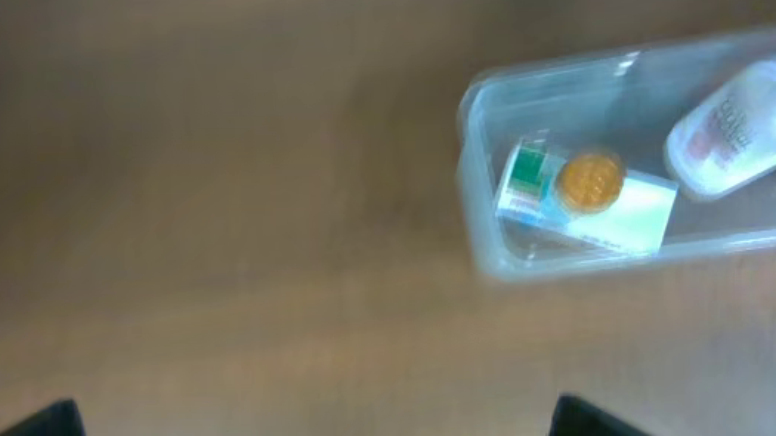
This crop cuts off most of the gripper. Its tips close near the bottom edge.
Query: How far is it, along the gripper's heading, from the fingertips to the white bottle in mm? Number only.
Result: 253
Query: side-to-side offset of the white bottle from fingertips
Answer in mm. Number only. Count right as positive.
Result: 277
